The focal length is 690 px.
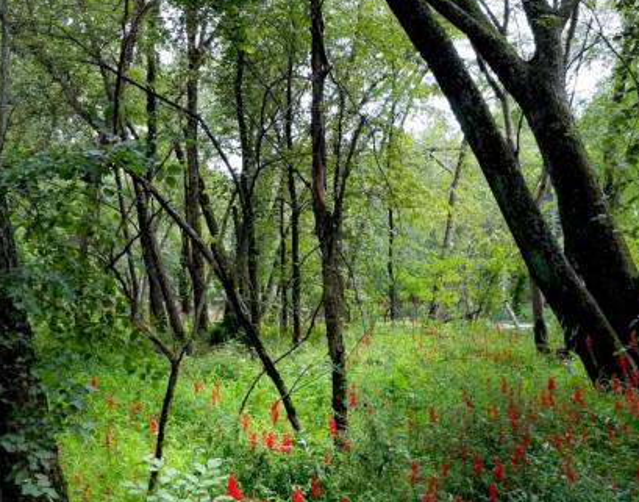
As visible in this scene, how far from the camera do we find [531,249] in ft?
23.9

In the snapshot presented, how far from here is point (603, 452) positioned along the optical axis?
219 inches

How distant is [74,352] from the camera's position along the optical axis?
4122mm

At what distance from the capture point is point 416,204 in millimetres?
14481

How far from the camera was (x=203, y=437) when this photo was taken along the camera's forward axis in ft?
20.6

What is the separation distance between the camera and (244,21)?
5791 millimetres

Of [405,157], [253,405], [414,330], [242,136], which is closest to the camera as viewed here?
[253,405]

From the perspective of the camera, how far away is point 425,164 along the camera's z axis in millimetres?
18235

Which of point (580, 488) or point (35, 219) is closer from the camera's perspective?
point (35, 219)

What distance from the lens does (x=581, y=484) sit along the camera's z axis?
15.3ft

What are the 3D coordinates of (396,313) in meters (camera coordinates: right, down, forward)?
(2.40, 1.96, 21.34)

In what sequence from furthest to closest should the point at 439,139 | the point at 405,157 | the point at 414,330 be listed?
the point at 439,139
the point at 405,157
the point at 414,330

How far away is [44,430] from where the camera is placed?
12.9 feet

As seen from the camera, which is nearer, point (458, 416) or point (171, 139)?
point (171, 139)

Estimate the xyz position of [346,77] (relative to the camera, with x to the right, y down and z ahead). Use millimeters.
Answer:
(443, -2837, 11423)

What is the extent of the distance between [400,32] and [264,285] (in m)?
9.64

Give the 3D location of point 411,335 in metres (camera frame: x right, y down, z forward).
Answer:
(1.61, 1.47, 11.88)

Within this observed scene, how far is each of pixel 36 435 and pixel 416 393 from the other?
467 cm

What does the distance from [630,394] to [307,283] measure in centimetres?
937

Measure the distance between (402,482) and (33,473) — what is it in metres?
2.40

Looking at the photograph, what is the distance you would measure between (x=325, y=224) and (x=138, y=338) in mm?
1789

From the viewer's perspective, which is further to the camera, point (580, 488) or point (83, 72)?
point (83, 72)

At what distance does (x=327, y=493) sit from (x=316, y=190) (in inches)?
91.7
